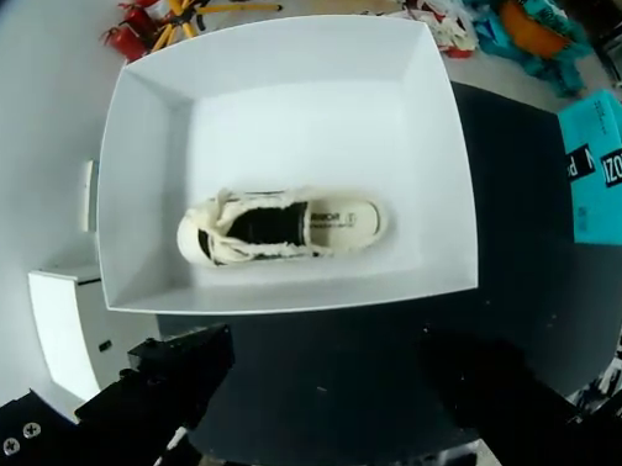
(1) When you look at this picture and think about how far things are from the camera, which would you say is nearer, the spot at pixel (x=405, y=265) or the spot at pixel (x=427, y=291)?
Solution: the spot at pixel (x=427, y=291)
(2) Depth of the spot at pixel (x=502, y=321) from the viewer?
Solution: It's roughly 0.328 m from the lens.
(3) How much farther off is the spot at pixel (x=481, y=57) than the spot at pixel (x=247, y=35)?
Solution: It's 0.864 m deeper.
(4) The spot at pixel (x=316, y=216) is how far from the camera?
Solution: Somewhere near 0.318 m.
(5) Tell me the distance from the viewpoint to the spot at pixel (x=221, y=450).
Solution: 0.346 m or so.
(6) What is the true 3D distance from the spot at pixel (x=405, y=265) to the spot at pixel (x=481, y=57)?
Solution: 1.669 m
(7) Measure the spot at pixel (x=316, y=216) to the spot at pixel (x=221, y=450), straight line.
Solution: Estimated: 0.471 m.
